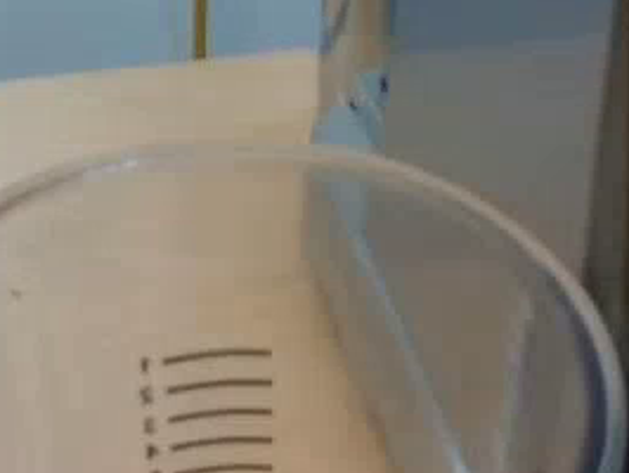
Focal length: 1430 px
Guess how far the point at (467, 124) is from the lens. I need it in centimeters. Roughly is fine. About 31 cm
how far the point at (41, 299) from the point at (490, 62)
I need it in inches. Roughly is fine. About 7 in
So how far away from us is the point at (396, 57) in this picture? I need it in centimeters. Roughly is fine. About 35 cm
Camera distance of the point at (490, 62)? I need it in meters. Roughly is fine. About 0.29 m
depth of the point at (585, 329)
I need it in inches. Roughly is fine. About 4 in
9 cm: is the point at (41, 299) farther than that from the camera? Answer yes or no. Yes
